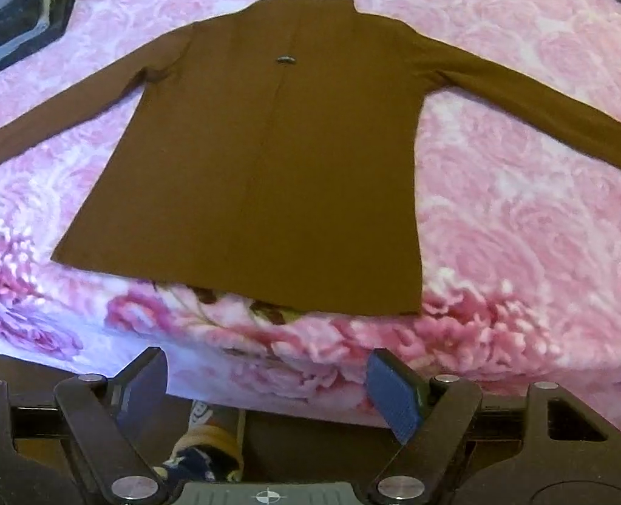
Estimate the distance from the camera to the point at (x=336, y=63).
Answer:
644 millimetres
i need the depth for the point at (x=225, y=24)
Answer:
731 millimetres
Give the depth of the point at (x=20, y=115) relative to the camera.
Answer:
683 millimetres
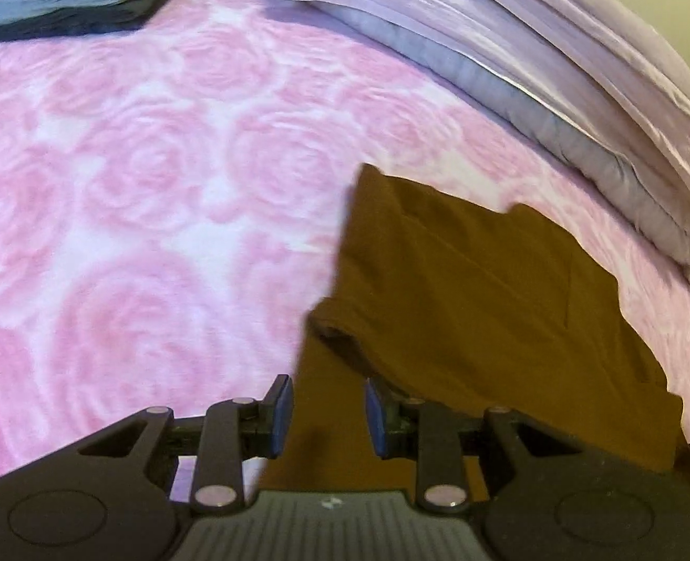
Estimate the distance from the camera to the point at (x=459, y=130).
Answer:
424 millimetres
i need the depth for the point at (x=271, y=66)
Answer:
362 millimetres
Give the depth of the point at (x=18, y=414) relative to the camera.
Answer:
146 millimetres
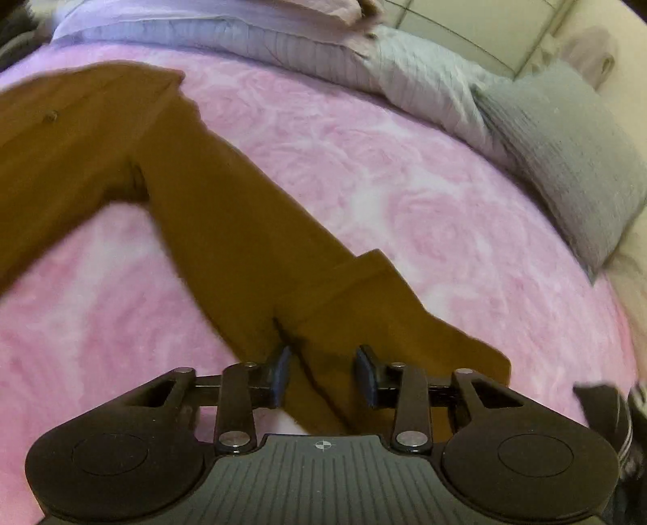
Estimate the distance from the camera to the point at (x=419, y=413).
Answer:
64 millimetres
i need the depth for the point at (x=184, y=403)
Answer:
69 millimetres
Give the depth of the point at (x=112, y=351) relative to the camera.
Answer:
146 millimetres
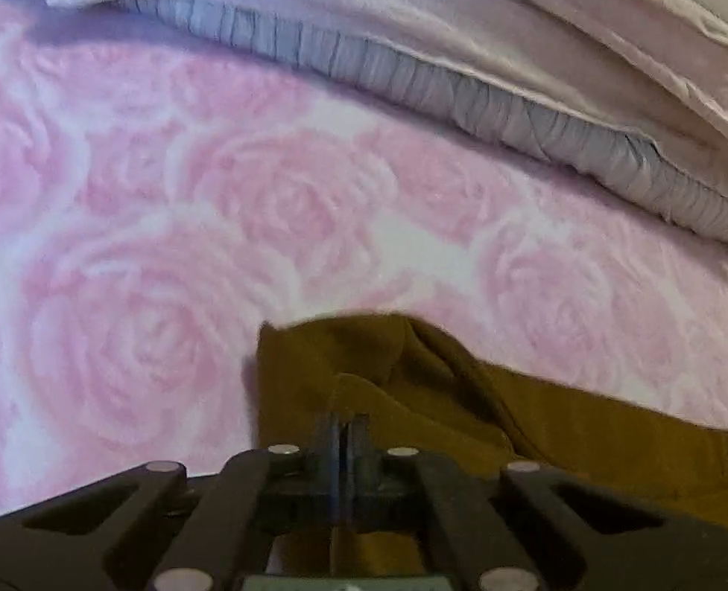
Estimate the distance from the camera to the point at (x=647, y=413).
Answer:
320 millimetres
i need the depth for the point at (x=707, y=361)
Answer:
447 millimetres
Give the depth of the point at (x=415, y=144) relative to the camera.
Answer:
430 millimetres
